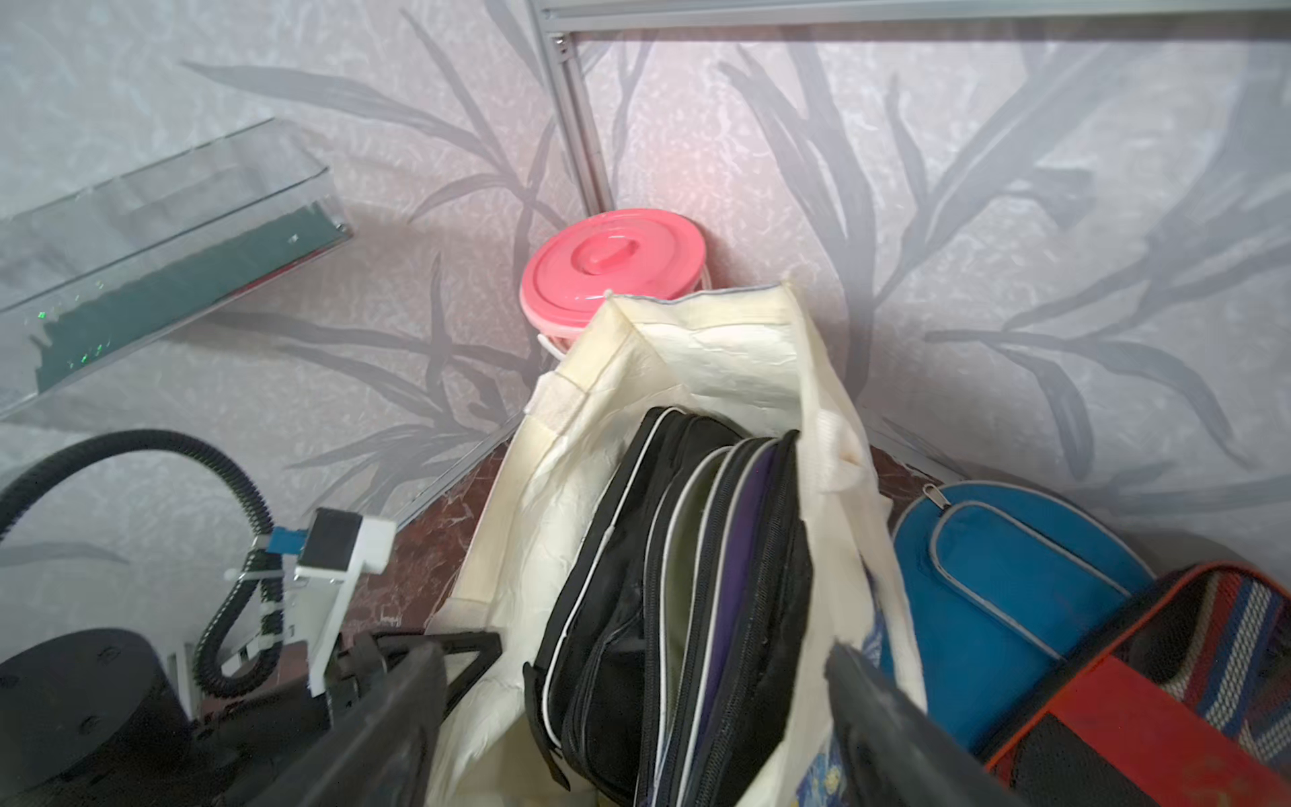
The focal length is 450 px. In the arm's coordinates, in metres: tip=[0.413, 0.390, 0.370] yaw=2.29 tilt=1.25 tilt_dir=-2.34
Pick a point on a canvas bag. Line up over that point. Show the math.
Canvas bag: pixel (723, 354)
Spot straight below the gripper: (716, 789)
Error right in the image ≈ 0.037 m
Error up in the image ≈ 0.209 m
Image right, in the arm's axes = (cos(yaw), sin(yaw)) = (cos(2.29), sin(2.29)) = (-0.659, 0.752)
Image up, in the arm's axes = (-sin(yaw), cos(yaw)) = (-0.752, -0.659)
Move = error right · image right + error up · image up = 0.037 · (-0.659, 0.752) + 0.209 · (-0.752, -0.659) = (-0.182, -0.110) m
Goal = tip + move = (0.413, 0.390) + (-0.182, -0.110) = (0.231, 0.280) m
Length of the move = √((-0.182)² + (-0.110)²) = 0.213 m
Lined up to begin with (within 0.02 m)? 0.213 ≥ 0.02, so no
